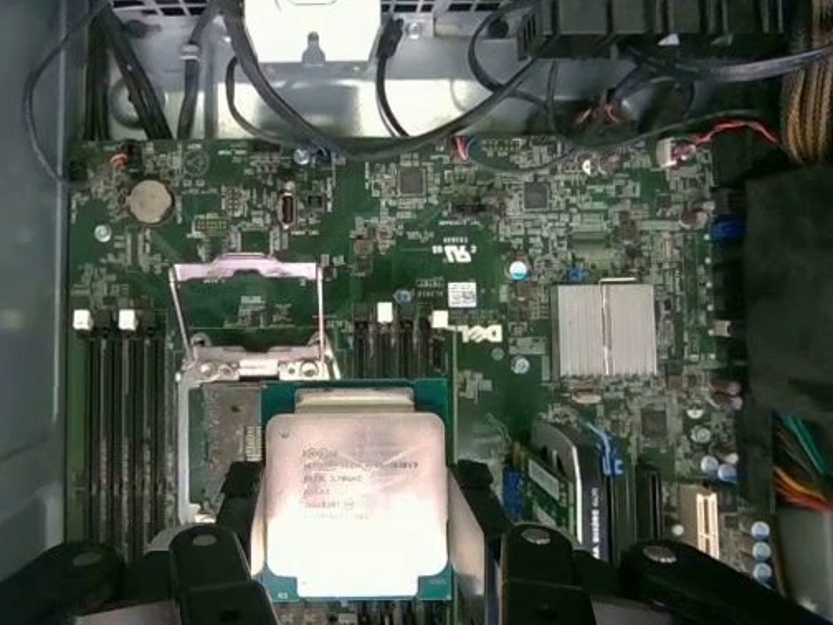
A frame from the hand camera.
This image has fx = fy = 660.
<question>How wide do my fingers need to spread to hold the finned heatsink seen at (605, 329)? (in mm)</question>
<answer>45 mm</answer>
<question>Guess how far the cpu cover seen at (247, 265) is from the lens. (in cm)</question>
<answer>30.3 cm</answer>
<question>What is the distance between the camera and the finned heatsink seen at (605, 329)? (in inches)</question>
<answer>11.6 in</answer>
